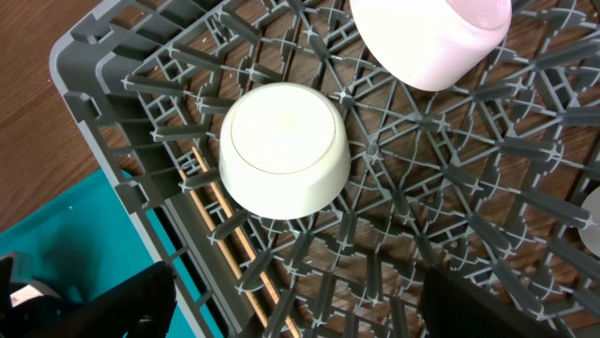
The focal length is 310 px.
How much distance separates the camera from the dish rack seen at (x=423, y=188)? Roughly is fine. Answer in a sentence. The camera is separated from the dish rack seen at (x=423, y=188) by 30 cm.
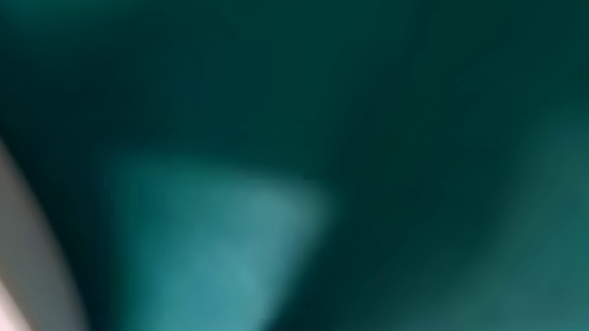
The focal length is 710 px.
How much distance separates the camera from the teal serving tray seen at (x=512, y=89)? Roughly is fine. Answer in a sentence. The camera is separated from the teal serving tray seen at (x=512, y=89) by 7 cm.
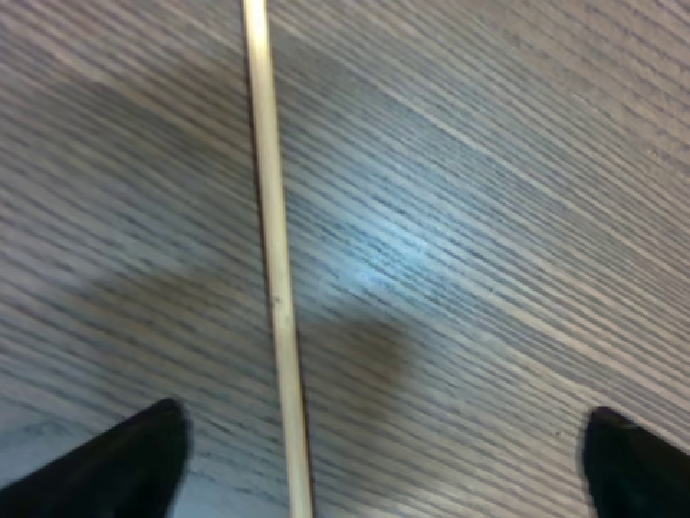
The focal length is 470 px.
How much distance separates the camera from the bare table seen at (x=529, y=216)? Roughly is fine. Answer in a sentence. The camera is separated from the bare table seen at (x=529, y=216) by 16 cm.
